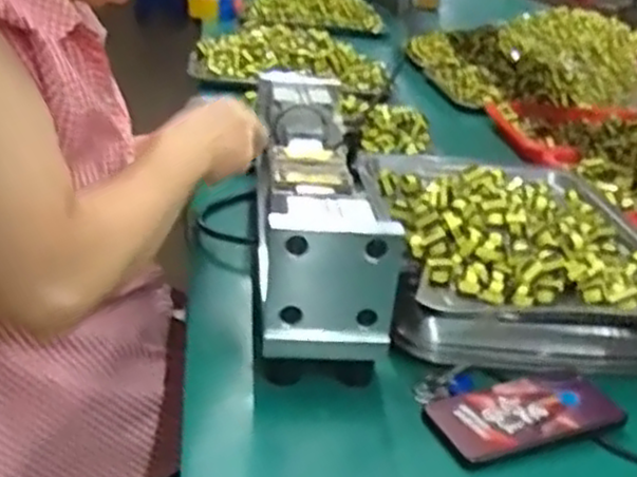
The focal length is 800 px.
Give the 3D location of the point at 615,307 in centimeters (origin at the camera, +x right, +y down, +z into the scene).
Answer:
(27.3, 6.4, 72.2)

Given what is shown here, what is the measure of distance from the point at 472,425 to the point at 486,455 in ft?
0.094

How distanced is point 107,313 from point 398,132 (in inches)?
23.04

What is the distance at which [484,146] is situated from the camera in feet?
5.081

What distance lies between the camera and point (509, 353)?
0.698 metres

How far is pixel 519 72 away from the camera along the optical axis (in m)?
1.697

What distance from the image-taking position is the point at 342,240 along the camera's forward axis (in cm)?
60.2

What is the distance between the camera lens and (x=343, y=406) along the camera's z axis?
2.113 feet

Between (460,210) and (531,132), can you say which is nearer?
(460,210)

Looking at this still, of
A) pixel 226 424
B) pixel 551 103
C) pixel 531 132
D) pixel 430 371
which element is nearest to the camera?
pixel 226 424

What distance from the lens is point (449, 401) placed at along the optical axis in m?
0.632

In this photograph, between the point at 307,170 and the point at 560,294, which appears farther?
the point at 307,170

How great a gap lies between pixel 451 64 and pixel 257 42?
551 mm

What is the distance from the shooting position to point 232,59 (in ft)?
5.475

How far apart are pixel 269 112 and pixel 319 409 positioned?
45.1cm

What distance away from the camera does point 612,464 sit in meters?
0.583

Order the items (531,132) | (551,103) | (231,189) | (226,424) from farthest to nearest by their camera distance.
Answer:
(551,103) → (531,132) → (231,189) → (226,424)

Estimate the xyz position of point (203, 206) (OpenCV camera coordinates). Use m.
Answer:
(-0.140, -0.038, 0.986)

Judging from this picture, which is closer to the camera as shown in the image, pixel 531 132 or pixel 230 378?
pixel 230 378

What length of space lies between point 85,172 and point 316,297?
0.838 ft

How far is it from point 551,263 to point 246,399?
1.056 feet

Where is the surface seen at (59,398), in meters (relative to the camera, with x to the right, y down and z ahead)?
(-0.248, 0.155, 0.762)

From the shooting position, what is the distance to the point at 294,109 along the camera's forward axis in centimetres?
99.1
